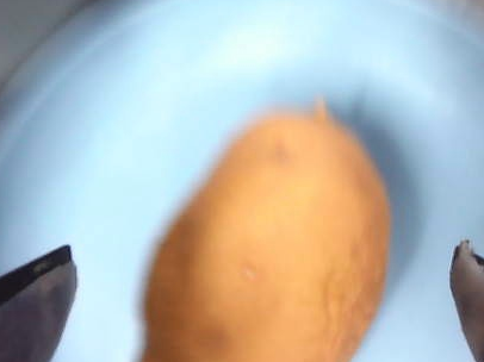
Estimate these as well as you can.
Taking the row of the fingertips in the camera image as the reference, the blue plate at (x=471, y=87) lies above it.
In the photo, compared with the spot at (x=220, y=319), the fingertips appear higher.
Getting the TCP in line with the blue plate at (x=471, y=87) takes 66 millimeters to the right and 31 millimeters up.
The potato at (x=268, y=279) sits 10 millimeters from the gripper's fingertips.
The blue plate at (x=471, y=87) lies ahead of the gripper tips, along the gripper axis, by 54 millimeters.
